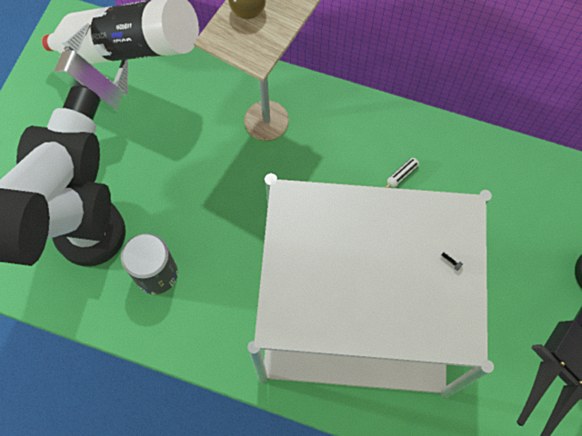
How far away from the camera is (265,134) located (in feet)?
4.34

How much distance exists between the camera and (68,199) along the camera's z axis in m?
1.06

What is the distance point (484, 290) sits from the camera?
0.94 meters

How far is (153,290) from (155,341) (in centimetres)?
8.4

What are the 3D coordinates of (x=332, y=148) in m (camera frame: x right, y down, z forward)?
(0.075, -0.126, 1.321)

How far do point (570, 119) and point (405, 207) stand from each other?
73.6 centimetres

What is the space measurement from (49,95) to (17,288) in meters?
0.37

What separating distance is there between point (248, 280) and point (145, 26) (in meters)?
0.44

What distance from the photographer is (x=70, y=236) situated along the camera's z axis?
1134 mm

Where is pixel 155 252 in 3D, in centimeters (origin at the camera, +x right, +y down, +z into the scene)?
(-21.1, 5.5, 113.8)

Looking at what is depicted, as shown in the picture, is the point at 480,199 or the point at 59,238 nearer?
the point at 480,199

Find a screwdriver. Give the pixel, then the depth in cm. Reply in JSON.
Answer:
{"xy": [402, 173], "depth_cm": 128.2}

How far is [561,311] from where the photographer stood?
1215 millimetres

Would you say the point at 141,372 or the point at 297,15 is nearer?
the point at 297,15

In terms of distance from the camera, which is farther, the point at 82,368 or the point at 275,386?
the point at 82,368

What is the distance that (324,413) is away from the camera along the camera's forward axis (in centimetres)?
115.8

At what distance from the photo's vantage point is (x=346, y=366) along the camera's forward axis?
1172mm

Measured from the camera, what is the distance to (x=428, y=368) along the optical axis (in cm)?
117.1
